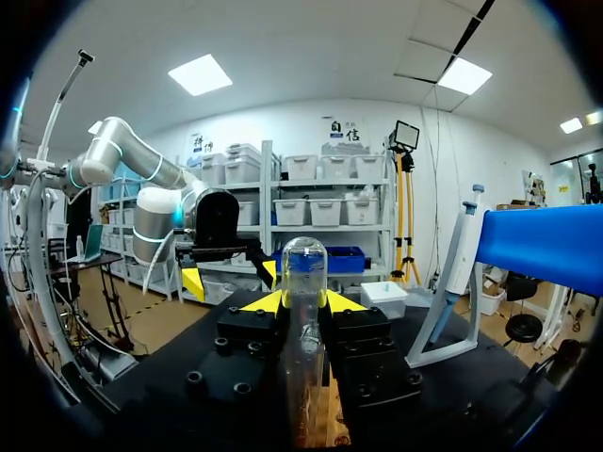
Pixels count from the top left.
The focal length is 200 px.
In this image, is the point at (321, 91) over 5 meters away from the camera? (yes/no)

no

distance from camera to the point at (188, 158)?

Roughly 2.53 meters.

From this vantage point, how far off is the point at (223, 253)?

The camera is 0.28 meters from the point at (223, 253).

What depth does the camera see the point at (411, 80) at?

Approximately 1.67 meters.

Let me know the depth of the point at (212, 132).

2.50 meters or so.

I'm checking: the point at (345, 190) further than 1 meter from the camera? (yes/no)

yes

